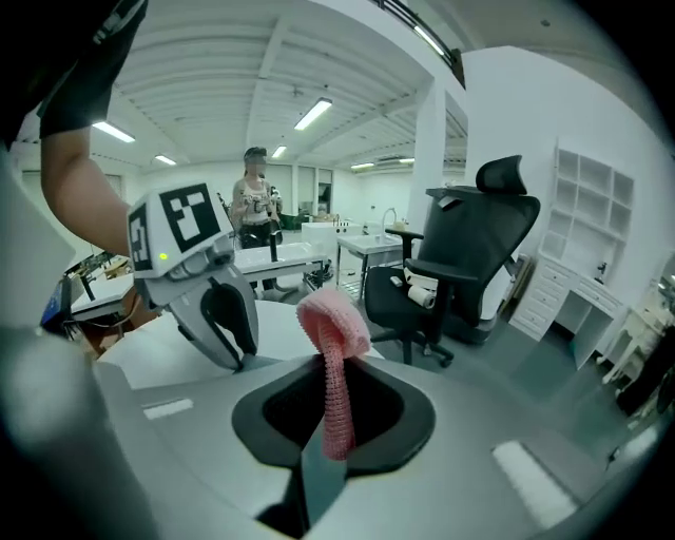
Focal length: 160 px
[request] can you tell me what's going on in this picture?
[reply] it's a fisheye view of a bright white workshop, with a soft pink item up close, a handheld device with black and white markers, an office chair, and someone standing in the background.
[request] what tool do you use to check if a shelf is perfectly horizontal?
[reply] a spirit level
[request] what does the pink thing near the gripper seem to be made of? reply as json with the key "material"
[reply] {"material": "knitted or woven fabric"}
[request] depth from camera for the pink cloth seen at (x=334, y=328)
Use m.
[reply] About 0.10 metres.
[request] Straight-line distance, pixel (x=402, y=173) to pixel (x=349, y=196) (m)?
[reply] About 2.09 metres.
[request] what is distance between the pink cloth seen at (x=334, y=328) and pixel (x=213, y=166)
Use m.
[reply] About 6.13 metres.
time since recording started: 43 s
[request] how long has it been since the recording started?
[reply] it's been 43 seconds since the recording started.
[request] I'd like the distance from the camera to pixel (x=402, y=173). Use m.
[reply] About 4.42 metres.
